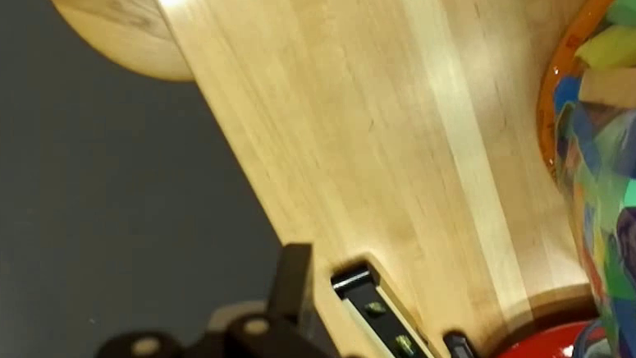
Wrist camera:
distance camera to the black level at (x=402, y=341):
0.59m
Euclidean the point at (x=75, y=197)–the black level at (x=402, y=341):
1.49m
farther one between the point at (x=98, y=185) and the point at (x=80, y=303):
the point at (x=80, y=303)
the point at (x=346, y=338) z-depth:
0.63m
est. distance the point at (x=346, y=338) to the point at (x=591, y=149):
0.37m
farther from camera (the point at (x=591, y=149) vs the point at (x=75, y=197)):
the point at (x=75, y=197)
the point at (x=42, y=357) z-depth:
2.28m
